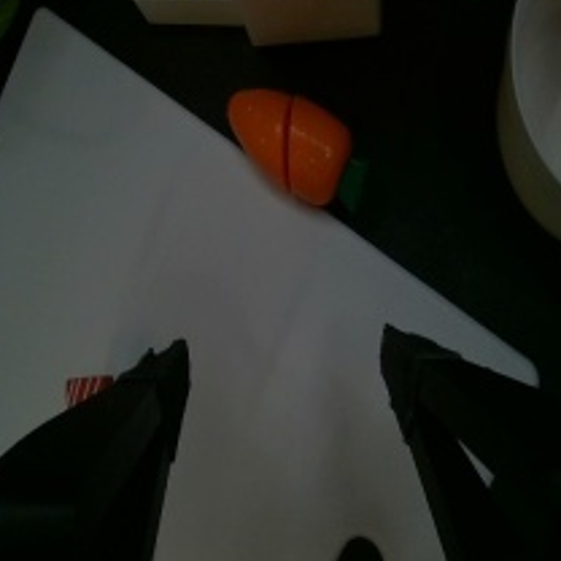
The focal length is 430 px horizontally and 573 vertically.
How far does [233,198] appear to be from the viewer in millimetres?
266

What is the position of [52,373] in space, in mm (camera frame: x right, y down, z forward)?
(-162, 49, 291)

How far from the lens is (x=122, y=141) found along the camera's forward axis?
0.297 m

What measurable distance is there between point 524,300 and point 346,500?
119 mm

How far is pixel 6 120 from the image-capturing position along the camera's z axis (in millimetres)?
330

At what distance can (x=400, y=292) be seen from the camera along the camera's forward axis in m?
0.230

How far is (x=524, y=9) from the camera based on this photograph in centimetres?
18.8

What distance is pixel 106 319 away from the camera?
11.15 inches

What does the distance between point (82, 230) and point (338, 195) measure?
7.25 inches

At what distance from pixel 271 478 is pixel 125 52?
24.5cm

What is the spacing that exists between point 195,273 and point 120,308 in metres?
0.059

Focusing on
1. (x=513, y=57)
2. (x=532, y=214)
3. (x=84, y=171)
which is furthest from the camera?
(x=84, y=171)

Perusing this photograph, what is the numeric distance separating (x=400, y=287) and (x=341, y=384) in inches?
2.00

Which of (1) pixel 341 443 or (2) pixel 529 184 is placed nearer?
(2) pixel 529 184

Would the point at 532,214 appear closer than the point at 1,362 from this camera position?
Yes

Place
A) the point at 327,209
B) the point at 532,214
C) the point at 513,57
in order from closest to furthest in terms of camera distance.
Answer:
the point at 513,57
the point at 532,214
the point at 327,209

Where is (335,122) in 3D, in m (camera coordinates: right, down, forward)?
(0.029, -0.062, 0.228)

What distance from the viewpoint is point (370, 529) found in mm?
219

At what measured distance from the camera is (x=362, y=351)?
0.762 feet

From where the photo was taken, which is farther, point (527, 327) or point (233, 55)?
point (233, 55)

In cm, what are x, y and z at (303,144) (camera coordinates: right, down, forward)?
(1.2, -5.4, 22.7)

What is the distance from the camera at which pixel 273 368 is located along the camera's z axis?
0.805 ft

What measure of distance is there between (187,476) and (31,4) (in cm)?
31.3
